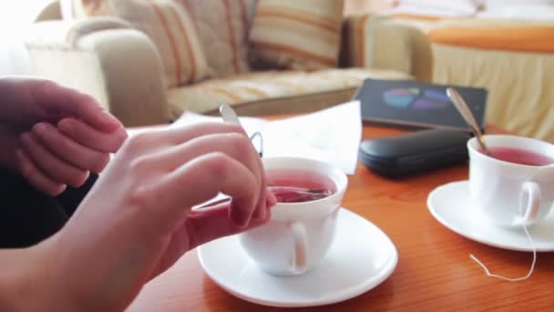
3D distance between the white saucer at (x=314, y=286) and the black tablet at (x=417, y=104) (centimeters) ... 49.4
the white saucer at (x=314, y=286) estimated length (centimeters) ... 14.4
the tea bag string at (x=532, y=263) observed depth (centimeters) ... 59.6
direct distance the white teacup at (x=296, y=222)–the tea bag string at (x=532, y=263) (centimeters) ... 20.8
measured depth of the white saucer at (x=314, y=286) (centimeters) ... 54.6
